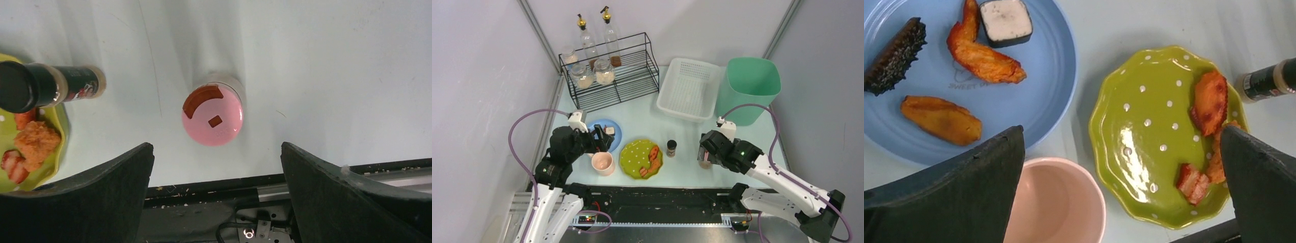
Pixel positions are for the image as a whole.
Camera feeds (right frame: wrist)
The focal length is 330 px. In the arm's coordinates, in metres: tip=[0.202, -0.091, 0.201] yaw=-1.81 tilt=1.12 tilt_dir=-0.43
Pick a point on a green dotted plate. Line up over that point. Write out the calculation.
Green dotted plate: at (1143, 135)
Where the gripper would land: (1051, 148)
Gap right in the picture ≈ 0.097 m
Gap up in the picture ≈ 0.014 m
Picture right, in the arm's axes = (cos(yaw), sin(yaw)) = (cos(-1.81), sin(-1.81)) = (-0.237, -0.972)
Picture up, in the arm's axes = (-sin(yaw), cos(yaw)) = (0.972, -0.237)
Move = gap right * picture right + gap up * picture up = 0.097 * (-0.237, -0.972) + 0.014 * (0.972, -0.237) = (-0.009, -0.098) m
Target = tip + move = (0.202, -0.091) + (-0.009, -0.098) = (0.193, -0.189) m
Distance to move = sqrt((-0.009)^2 + (-0.098)^2) = 0.098 m
Lined up before moving (within 0.02 m)? 0.098 >= 0.02, so no
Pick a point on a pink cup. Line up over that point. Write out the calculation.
Pink cup: at (1050, 213)
Where the gripper would land: (1051, 148)
Gap right in the picture ≈ 0.001 m
Gap up in the picture ≈ -0.060 m
Picture right, in the arm's axes = (cos(yaw), sin(yaw)) = (cos(-1.81), sin(-1.81)) = (-0.237, -0.972)
Picture up, in the arm's axes = (-sin(yaw), cos(yaw)) = (0.972, -0.237)
Move = gap right * picture right + gap up * picture up = 0.001 * (-0.237, -0.972) + (-0.060) * (0.972, -0.237) = (-0.059, 0.013) m
Target = tip + move = (0.202, -0.091) + (-0.059, 0.013) = (0.143, -0.078) m
Distance to move = sqrt((-0.059)^2 + 0.013^2) = 0.060 m
Lined up before moving (within 0.02 m)? 0.060 >= 0.02, so no
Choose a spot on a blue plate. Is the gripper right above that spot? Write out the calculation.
Blue plate: at (872, 4)
Where the gripper would land: (1051, 148)
Gap right in the picture ≈ -0.158 m
Gap up in the picture ≈ 0.118 m
Picture right, in the arm's axes = (cos(yaw), sin(yaw)) = (cos(-1.81), sin(-1.81)) = (-0.237, -0.972)
Picture up, in the arm's axes = (-sin(yaw), cos(yaw)) = (0.972, -0.237)
Move = gap right * picture right + gap up * picture up = -0.158 * (-0.237, -0.972) + 0.118 * (0.972, -0.237) = (0.152, 0.126) m
Target = tip + move = (0.202, -0.091) + (0.152, 0.126) = (0.354, 0.035) m
Distance to move = sqrt(0.152^2 + 0.126^2) = 0.197 m
Lined up (within 0.02 m)? 0.197 >= 0.02, so no
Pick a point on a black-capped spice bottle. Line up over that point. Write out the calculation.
Black-capped spice bottle: at (1282, 77)
Where the gripper would land: (1051, 148)
Gap right in the picture ≈ 0.233 m
Gap up in the picture ≈ 0.075 m
Picture right, in the arm's axes = (cos(yaw), sin(yaw)) = (cos(-1.81), sin(-1.81)) = (-0.237, -0.972)
Picture up, in the arm's axes = (-sin(yaw), cos(yaw)) = (0.972, -0.237)
Move = gap right * picture right + gap up * picture up = 0.233 * (-0.237, -0.972) + 0.075 * (0.972, -0.237) = (0.018, -0.244) m
Target = tip + move = (0.202, -0.091) + (0.018, -0.244) = (0.220, -0.335) m
Distance to move = sqrt(0.018^2 + (-0.244)^2) = 0.245 m
Lined up before moving (within 0.02 m)? 0.245 >= 0.02, so no
